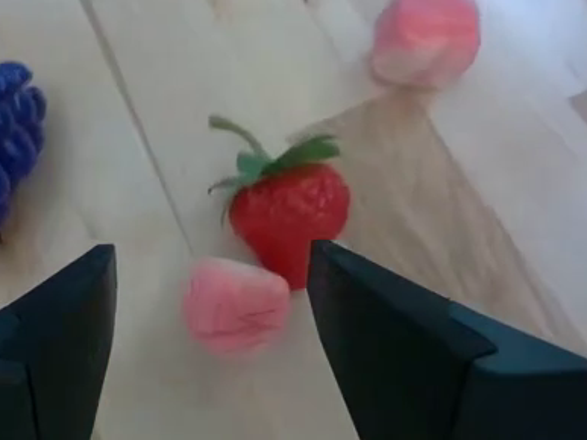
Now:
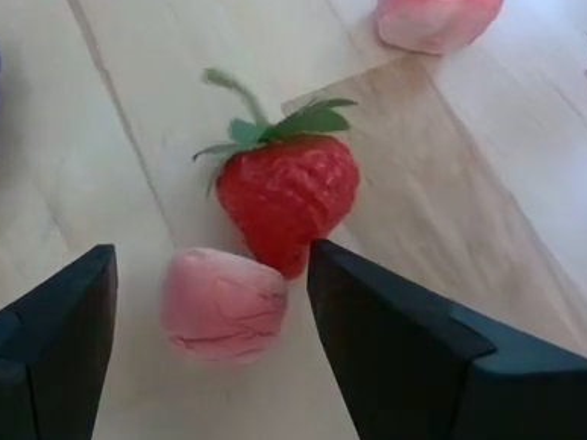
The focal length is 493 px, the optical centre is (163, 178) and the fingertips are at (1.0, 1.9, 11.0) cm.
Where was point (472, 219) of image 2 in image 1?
[457, 235]
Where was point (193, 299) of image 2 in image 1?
[206, 305]
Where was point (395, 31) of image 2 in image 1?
[387, 69]
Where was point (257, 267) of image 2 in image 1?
[263, 275]
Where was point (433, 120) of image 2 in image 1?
[423, 146]
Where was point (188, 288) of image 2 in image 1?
[202, 296]
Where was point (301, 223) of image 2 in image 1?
[300, 240]
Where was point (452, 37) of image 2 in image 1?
[438, 74]
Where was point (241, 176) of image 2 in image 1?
[249, 206]
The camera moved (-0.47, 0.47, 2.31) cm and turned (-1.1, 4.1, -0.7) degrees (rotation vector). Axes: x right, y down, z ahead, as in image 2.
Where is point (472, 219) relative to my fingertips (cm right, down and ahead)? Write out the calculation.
In image 1: (457, 235)
Lens distortion: small
With the camera's turn undone = (457, 235) rotated by (1.1, -4.1, 0.7) degrees = (410, 227)
Disparity in x = 410 − 472 = -62 px
Pixels from centre = 410 − 163 = 247 px
Depth = (focal length × move right − pixels from centre × move ahead) ÷ disparity = (493 × (-0.47) − 247 × 2.31) ÷ (-62) = (-231.71 − 570.57) ÷ (-62) = -802.28 ÷ (-62) = 12.9 cm
Right of the camera = (x − centre x) × depth ÷ focal length = (472 − 163) × 12.9 ÷ 493 = 8.1 cm
Down from the camera = (y − centre y) × depth ÷ focal length = (219 − 178) × 12.9 ÷ 493 = 1.1 cm
Offset = (right, down, depth) − fingertips = (8.1, 1.1, 12.9) − (1.0, 1.9, 11.0) = (7.1, -0.8, 1.9) cm
Would the fingertips close on that exact spot? no
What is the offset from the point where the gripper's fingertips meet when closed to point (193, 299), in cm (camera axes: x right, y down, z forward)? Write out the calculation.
In image 1: (206, 305)
Lens distortion: small
With the camera's turn undone = (206, 305) rotated by (1.1, -4.1, 0.7) degrees = (169, 295)
Disparity in x = 169 − 193 = -24 px
Pixels from centre = 169 − 163 = 6 px
Depth = (focal length × move right − pixels from centre × move ahead) ÷ disparity = (493 × (-0.47) − 6 × 2.31) ÷ (-24) = (-231.71 − 13.86) ÷ (-24) = -245.57 ÷ (-24) = 10.2 cm
Right of the camera = (x − centre x) × depth ÷ focal length = (193 − 163) × 10.2 ÷ 493 = 0.6 cm
Down from the camera = (y − centre y) × depth ÷ focal length = (299 − 178) × 10.2 ÷ 493 = 2.5 cm
Offset = (right, down, depth) − fingertips = (0.6, 2.5, 10.2) − (1.0, 1.9, 11.0) = (-0.4, 0.6, -0.8) cm
Would the fingertips close on that exact spot? yes
